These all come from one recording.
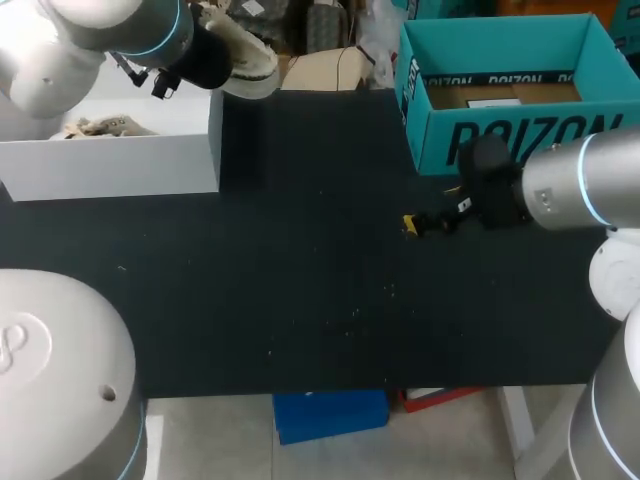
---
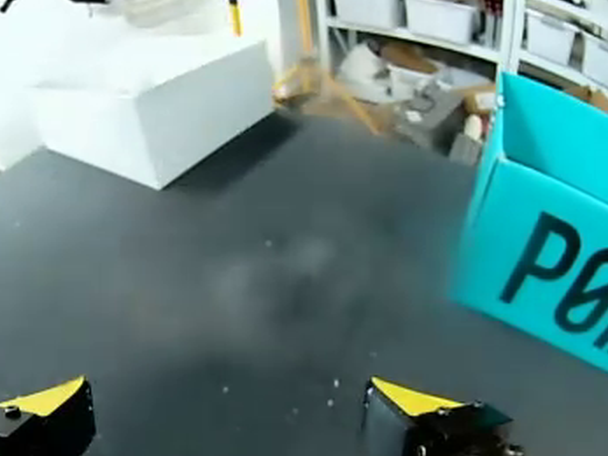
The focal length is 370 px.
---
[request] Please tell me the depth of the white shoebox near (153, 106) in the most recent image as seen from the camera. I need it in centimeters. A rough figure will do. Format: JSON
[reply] {"result_cm": 42}
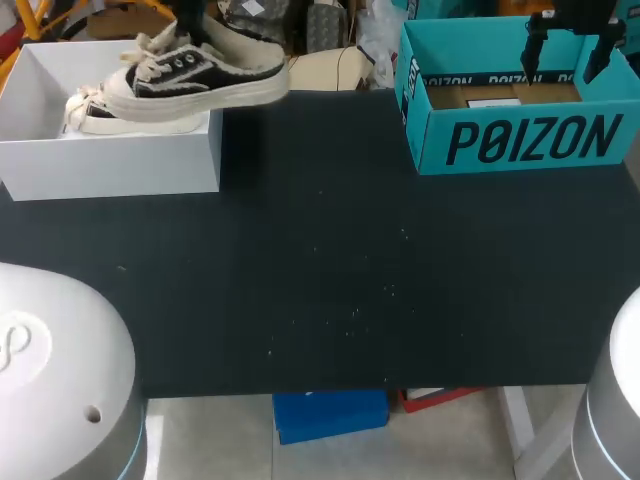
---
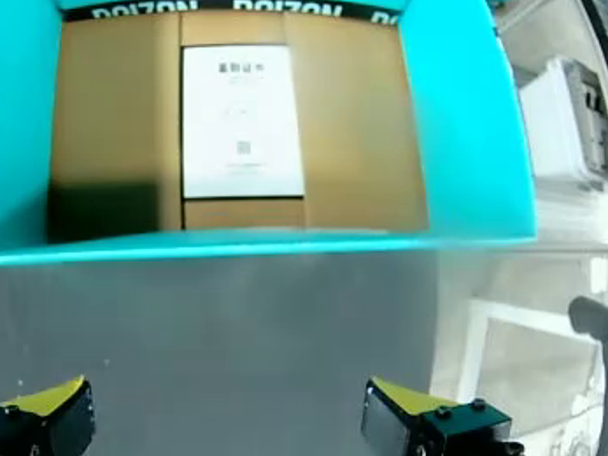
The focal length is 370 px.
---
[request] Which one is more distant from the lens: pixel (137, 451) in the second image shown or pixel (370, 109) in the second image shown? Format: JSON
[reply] {"result": "pixel (370, 109) in the second image shown"}
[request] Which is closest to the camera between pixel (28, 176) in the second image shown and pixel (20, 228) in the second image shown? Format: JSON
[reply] {"result": "pixel (20, 228) in the second image shown"}
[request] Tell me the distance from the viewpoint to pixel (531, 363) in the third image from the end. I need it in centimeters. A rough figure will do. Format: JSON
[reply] {"result_cm": 29}
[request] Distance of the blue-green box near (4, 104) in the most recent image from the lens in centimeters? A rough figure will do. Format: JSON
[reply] {"result_cm": 21}
